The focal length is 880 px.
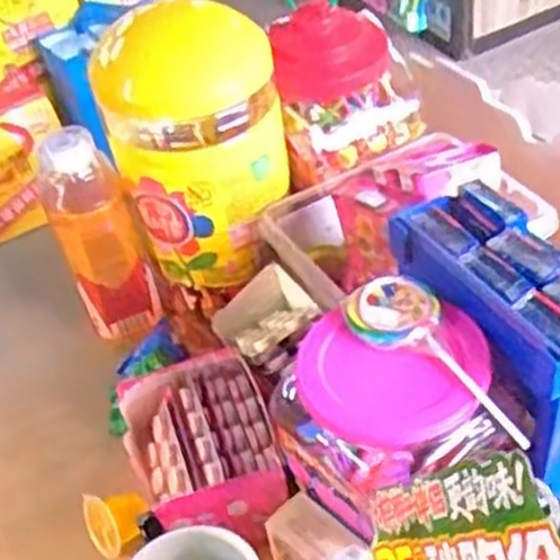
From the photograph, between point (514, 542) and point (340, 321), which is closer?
point (514, 542)

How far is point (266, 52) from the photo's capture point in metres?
0.699

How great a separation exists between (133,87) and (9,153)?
1448mm

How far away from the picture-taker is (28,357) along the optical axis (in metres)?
0.808

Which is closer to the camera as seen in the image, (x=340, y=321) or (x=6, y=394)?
(x=340, y=321)

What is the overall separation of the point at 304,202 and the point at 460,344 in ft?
0.852

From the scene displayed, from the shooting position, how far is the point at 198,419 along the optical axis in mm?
652

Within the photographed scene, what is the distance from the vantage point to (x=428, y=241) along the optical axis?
1.883 ft

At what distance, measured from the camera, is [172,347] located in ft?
2.402

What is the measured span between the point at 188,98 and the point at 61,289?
0.891ft

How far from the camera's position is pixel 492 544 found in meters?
0.315

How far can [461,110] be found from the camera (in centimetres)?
82.2

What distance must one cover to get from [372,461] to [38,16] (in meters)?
1.775

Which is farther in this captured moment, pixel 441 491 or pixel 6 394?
pixel 6 394

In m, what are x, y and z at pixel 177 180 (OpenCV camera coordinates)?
(-0.078, -0.075, 0.700)

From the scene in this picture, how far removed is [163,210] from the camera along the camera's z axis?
2.372 ft

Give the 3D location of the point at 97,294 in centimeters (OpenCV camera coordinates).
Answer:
(-15.7, 1.4, 78.3)

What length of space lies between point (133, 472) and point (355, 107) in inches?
14.36

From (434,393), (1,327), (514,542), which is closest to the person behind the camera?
(514,542)

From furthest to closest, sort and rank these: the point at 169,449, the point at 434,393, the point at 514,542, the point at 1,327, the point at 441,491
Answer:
the point at 1,327
the point at 169,449
the point at 434,393
the point at 441,491
the point at 514,542

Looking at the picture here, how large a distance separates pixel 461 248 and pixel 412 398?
0.358 feet

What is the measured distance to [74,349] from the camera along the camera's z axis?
0.805 metres

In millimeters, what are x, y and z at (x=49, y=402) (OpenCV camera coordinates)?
(-196, 106, 765)
